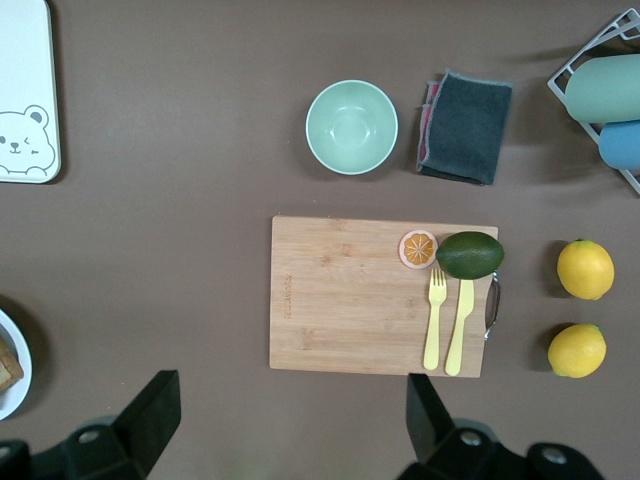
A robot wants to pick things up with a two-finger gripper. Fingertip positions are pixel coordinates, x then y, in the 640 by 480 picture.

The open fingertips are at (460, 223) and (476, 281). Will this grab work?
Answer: Yes

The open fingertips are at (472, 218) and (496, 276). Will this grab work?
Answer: Yes

